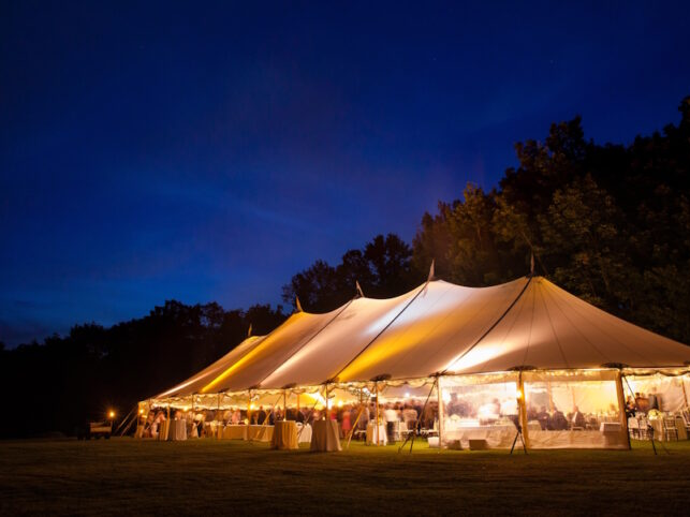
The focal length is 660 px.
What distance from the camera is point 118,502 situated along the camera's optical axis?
5888mm

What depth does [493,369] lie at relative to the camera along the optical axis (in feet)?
36.2

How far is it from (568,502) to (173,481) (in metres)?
4.38

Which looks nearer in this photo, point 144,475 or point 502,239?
point 144,475

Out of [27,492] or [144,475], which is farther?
[144,475]

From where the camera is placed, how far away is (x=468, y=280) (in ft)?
86.6

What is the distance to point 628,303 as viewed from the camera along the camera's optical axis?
69.9ft

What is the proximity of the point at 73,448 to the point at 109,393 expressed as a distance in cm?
2371

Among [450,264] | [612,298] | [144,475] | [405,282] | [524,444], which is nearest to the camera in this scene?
[144,475]

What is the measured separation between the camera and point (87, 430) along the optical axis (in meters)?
22.3

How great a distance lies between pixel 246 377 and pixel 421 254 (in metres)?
15.8

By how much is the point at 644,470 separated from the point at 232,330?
39.6 meters

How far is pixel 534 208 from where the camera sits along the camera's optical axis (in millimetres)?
25267

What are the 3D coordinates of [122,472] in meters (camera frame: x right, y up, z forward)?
(-2.98, -2.88, 8.72)

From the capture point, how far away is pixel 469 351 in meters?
12.0

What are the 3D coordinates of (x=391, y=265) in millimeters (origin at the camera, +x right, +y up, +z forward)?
(3177, -488, 45423)

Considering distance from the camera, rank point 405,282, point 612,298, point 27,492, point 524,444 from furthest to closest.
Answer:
point 405,282
point 612,298
point 524,444
point 27,492

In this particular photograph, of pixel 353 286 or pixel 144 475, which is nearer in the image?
pixel 144 475

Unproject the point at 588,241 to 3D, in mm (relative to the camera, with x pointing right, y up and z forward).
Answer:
(7857, 534, 21408)

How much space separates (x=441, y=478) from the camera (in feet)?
23.7

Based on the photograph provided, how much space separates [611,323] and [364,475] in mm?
6782

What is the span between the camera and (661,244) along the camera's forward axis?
64.7ft

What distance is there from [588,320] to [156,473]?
8267mm
